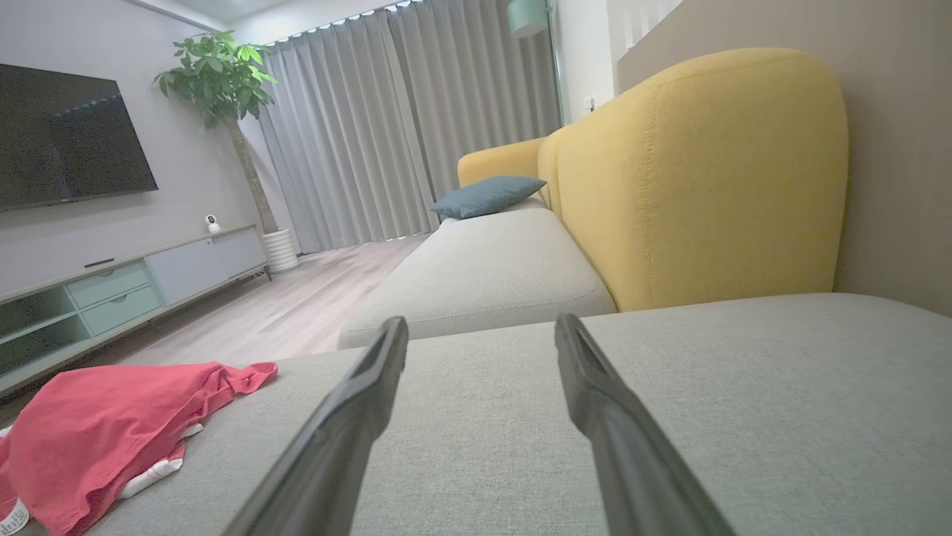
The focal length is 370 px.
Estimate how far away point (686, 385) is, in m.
0.31
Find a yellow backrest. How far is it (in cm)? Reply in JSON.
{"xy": [699, 166], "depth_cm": 50.4}
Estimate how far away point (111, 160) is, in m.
2.20
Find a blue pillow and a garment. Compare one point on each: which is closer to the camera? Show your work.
Blue pillow: pixel (494, 194), depth ≈ 176.4 cm
Garment: pixel (104, 421), depth ≈ 34.4 cm
Comparison: 34.4 < 176.4
Closer: garment
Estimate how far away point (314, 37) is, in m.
3.47
